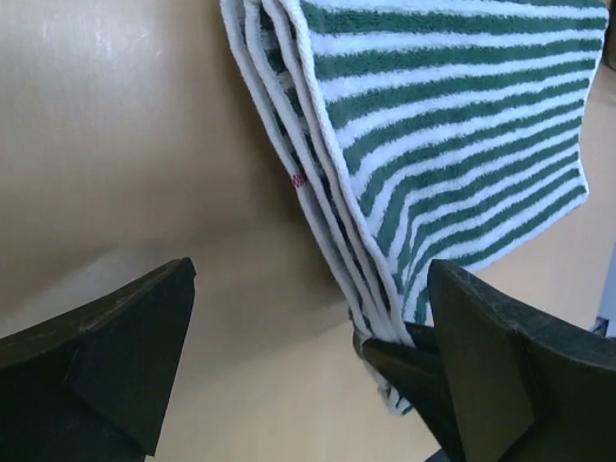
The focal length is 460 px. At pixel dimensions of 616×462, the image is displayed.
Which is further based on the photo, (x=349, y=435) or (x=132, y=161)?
(x=349, y=435)

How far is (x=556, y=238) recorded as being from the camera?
1.557ft

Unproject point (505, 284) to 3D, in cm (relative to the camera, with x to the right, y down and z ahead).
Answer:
(17.8, 4.8, 40.6)

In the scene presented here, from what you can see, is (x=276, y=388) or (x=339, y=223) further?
(x=276, y=388)

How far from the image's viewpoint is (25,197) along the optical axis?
0.14m

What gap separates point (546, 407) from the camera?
0.07 metres

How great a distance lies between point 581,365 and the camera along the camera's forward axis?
0.06 meters

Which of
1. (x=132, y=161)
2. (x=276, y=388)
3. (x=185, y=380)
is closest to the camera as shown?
(x=132, y=161)

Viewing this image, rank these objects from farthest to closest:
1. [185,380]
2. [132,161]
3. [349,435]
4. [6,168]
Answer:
[349,435]
[185,380]
[132,161]
[6,168]

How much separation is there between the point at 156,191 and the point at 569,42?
30.6 centimetres

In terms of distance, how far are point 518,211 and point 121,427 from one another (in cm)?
30.1

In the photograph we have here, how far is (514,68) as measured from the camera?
27.3cm

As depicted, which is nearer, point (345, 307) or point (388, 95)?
point (388, 95)

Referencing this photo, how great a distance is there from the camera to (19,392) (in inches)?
2.77

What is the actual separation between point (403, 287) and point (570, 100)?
0.857 ft

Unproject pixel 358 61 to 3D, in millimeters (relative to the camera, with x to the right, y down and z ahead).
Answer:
(20, -67, 178)

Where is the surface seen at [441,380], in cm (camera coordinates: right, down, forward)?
(4.6, 5.2, 15.8)

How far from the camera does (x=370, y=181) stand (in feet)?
0.61

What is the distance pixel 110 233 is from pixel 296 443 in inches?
6.61

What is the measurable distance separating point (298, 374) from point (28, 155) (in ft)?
0.55

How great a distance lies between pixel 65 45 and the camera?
0.13 m

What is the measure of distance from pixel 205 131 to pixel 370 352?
106 millimetres

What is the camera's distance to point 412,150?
0.724 ft
